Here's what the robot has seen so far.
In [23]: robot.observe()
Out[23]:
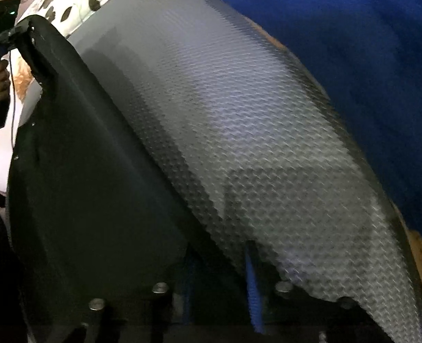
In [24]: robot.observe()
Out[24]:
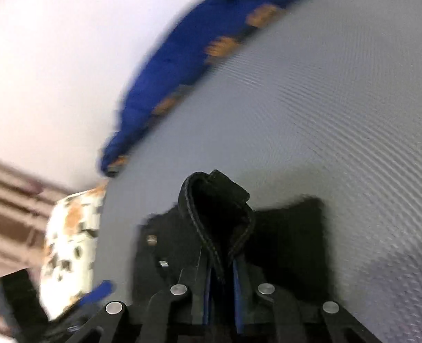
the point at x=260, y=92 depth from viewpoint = 25.0 cm
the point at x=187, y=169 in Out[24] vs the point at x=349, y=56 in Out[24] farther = the point at x=187, y=169 in Out[24]
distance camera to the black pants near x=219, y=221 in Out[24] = 12.1 cm
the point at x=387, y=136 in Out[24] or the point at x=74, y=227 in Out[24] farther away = the point at x=74, y=227 in Out[24]
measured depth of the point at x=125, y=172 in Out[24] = 61.7 cm
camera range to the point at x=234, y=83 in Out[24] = 30.9 cm
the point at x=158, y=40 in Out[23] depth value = 20.6 cm
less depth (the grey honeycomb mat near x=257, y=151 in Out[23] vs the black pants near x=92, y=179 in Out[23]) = the grey honeycomb mat
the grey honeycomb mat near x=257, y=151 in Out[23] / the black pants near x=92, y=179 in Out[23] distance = 12.9 cm
